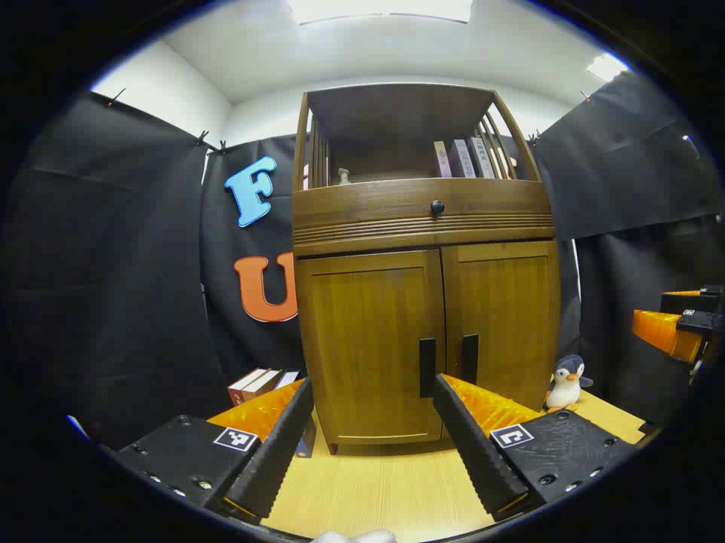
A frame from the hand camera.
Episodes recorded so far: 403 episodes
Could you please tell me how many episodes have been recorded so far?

So far, 403 episodes have been recorded.

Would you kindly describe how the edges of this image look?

Dark and rounded, with fisheye distortion

Estimate how far the matching black handle seen at (427, 367) lies from the point at (405, 301) in the physical scene. Roughly is fine. Spell it out.

one hundred forty-eight millimetres

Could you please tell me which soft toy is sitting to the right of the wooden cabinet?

A penguin plush toy

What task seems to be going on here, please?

The gripper seems to be approaching the wooden cabinet, perhaps to open its doors.

